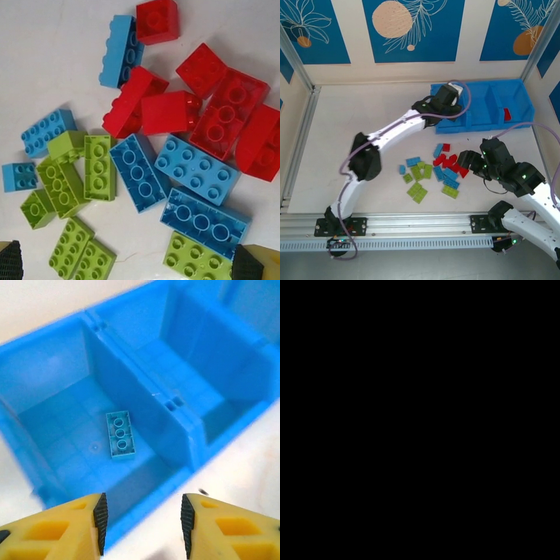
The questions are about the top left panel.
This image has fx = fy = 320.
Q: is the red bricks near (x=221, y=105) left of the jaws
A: Nope.
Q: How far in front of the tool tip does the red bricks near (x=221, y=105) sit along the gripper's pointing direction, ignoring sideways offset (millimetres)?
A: Approximately 162 millimetres.
